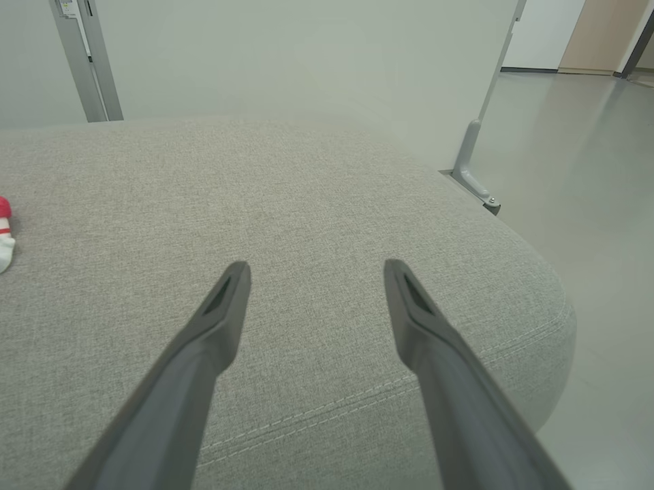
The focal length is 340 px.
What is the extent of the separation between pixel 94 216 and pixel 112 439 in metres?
0.257

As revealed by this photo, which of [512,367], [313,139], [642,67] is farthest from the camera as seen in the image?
[642,67]

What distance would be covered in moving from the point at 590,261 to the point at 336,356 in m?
1.413

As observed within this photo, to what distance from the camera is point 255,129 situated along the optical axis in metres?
0.433

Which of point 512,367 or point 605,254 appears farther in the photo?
point 605,254

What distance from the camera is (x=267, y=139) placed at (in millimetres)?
412

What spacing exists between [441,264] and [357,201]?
9.8 cm

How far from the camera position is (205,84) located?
68.2 centimetres

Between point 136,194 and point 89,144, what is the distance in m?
0.132

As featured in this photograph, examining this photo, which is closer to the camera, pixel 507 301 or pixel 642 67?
pixel 507 301

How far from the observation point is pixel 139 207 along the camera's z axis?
0.888 ft

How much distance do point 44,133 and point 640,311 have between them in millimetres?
1534

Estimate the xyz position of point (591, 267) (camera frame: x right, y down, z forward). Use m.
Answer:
(0.933, 0.081, 1.227)

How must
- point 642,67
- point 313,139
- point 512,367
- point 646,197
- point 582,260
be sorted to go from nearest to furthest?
point 512,367
point 313,139
point 582,260
point 646,197
point 642,67

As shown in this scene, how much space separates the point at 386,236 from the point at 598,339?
996mm

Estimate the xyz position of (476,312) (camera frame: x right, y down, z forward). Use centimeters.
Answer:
(11.3, 5.2, 26.3)

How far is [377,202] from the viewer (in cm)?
33.7

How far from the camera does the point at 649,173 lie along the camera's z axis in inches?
77.45

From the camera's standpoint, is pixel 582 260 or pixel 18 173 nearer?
pixel 18 173

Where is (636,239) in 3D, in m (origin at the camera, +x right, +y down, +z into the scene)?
(1.279, -0.021, 1.432)

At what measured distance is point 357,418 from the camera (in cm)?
20.6

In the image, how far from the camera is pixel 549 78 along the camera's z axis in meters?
3.748

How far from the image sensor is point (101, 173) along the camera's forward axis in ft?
0.991
